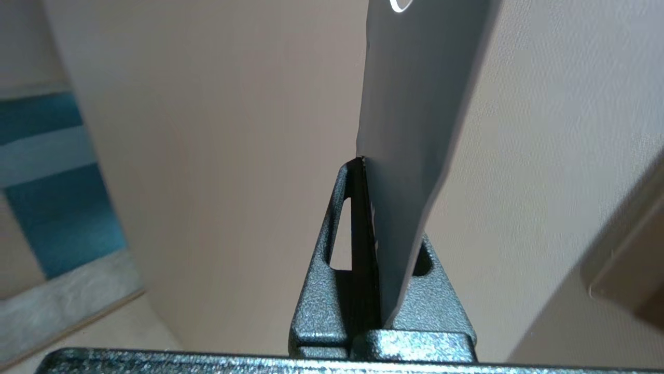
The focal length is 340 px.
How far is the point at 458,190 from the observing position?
0.21 meters

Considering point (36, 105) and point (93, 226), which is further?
point (36, 105)

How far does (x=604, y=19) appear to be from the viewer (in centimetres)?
13.8

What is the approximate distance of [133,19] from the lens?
40.1cm

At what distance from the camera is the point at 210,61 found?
331 mm

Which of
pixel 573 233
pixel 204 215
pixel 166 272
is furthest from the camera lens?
pixel 166 272

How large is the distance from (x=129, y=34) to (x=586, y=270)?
521mm

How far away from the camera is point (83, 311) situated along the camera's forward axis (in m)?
1.00

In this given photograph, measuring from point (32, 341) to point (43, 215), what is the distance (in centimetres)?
62.3

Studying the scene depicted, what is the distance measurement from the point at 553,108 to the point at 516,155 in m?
0.03

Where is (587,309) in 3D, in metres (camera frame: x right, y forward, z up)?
(0.142, 0.187, -0.068)

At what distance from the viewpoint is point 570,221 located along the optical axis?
176 millimetres

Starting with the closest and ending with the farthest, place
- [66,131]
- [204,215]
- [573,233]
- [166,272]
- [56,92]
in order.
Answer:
1. [573,233]
2. [204,215]
3. [166,272]
4. [66,131]
5. [56,92]

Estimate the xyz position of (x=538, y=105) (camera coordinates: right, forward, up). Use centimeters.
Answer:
(10.1, 16.5, 4.1)

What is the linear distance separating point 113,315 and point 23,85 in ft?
6.88

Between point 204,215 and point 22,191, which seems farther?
point 22,191

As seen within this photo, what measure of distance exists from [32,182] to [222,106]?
171.9 centimetres

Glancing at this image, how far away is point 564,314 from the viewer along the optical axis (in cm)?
19.7

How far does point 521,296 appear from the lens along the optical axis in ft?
0.69

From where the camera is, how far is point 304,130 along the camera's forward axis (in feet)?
0.92

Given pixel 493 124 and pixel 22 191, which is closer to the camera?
pixel 493 124

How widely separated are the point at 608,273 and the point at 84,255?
4.796ft

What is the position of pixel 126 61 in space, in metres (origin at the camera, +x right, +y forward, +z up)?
(-0.287, 0.462, 0.175)
